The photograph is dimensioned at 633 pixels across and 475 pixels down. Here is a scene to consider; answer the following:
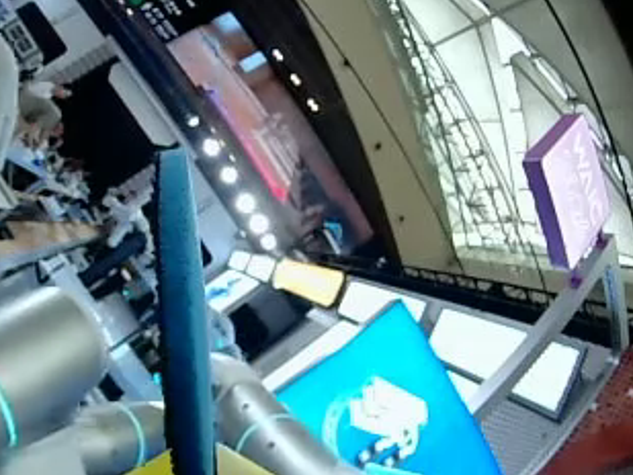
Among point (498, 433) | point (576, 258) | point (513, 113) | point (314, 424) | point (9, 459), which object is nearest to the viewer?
point (9, 459)

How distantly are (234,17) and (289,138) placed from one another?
2.290m

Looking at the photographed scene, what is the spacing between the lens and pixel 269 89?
22.231 feet

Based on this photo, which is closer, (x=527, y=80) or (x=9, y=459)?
(x=9, y=459)

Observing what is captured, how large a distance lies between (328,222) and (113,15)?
487.5cm

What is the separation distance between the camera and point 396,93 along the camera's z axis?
612.5 centimetres

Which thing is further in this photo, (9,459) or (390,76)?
(390,76)

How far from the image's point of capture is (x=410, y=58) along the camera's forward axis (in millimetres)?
5992

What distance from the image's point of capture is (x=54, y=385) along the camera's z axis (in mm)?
240

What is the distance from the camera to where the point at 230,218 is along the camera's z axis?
22.057 feet

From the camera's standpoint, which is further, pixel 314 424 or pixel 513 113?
pixel 513 113

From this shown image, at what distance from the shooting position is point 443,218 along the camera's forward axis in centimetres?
677.0

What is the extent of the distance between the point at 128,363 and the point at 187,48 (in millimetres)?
5610

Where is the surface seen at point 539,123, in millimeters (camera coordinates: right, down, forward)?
(2906, -1456, 4876)

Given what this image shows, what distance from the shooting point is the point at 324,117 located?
668.0 centimetres

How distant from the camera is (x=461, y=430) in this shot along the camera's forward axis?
4.501 feet

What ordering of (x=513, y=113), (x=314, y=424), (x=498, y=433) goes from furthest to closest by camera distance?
(x=513, y=113) > (x=498, y=433) > (x=314, y=424)

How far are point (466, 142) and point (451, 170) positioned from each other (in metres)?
0.526

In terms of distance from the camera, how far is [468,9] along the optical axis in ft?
16.207

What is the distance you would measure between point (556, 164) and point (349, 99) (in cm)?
465.5

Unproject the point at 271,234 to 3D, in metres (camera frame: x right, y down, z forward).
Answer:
(-0.704, -0.048, 6.789)

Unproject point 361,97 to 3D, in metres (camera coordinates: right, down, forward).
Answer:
(0.730, -2.042, 6.147)

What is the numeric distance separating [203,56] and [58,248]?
4.496 metres
